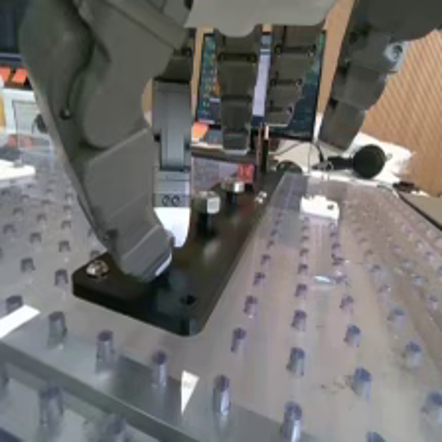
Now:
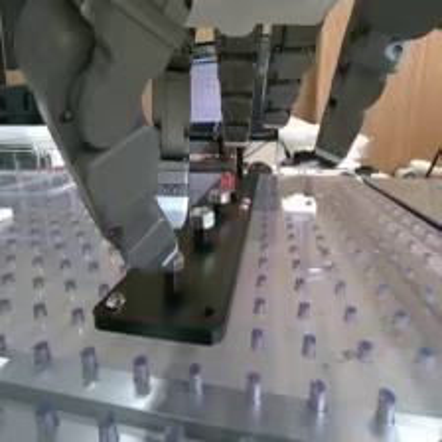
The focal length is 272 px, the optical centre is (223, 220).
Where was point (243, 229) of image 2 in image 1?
[252, 222]
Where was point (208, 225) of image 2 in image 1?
[212, 211]
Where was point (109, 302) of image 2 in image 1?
[90, 269]
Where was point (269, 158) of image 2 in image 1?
[301, 159]
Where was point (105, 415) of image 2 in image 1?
[52, 385]
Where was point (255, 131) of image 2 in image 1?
[287, 129]
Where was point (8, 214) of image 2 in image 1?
[31, 171]
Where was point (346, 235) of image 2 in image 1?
[366, 248]
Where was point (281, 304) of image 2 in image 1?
[275, 308]
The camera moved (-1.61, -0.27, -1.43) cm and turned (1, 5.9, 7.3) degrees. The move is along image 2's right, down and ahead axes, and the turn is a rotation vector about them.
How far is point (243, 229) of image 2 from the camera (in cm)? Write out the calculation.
Match in image 1: (252, 222)
Lens distortion: small
Without the rotation = (252, 222) rotated by (-1, -5.9, -7.3) degrees = (224, 225)
Disparity in x = 224 − 243 = -19 px
Pixels from centre = 224 − 223 = 1 px
Depth = (focal length × move right − pixels from centre × move ahead) ÷ disparity = (272 × (-1.61) − 1 × (-1.43)) ÷ (-19) = (-437.92 − (-1.43)) ÷ (-19) = -436.49 ÷ (-19) = 23.0 cm
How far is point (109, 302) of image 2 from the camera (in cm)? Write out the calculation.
Match in image 1: (90, 269)
Lens distortion: small, but non-square pixels can throw off triangulation
Estimated depth ≈ 14.0 cm
